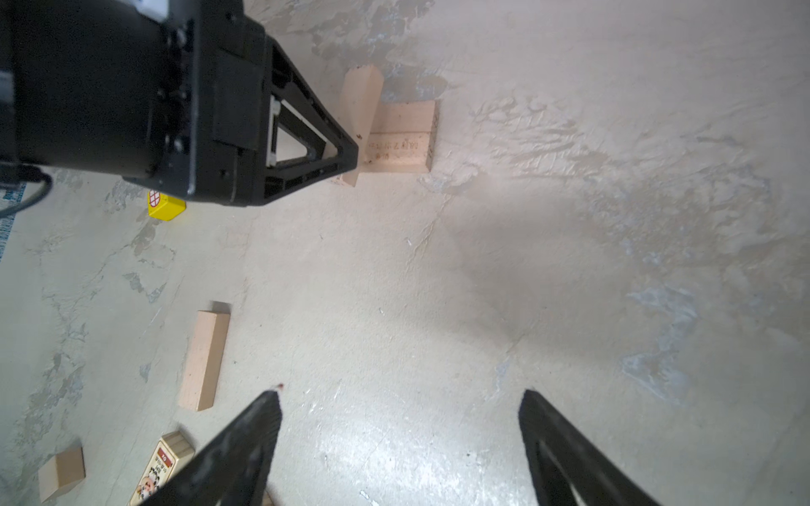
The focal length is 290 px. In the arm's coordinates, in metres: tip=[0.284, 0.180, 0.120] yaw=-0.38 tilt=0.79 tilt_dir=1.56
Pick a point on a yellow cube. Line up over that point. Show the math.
Yellow cube: pixel (167, 206)
Where the gripper would land: (451, 369)
Offset right in the picture ≈ -0.283 m
Offset up in the picture ≈ 0.141 m
Picture right, in the arm's axes = (cos(yaw), sin(yaw)) = (cos(-0.38), sin(-0.38)) = (0.929, -0.371)
Picture up, in the arm's axes = (-sin(yaw), cos(yaw)) = (0.371, 0.929)
Move = offset right × picture right + offset up × picture up = -0.283 × (0.929, -0.371) + 0.141 × (0.371, 0.929) = (-0.211, 0.236) m
New position = tip + move = (0.284, 0.180) + (-0.211, 0.236) = (0.073, 0.416) m
Distance to move = √((-0.211)² + 0.236²) = 0.317 m
Lined up before moving (within 0.02 m)? 0.317 ≥ 0.02, so no
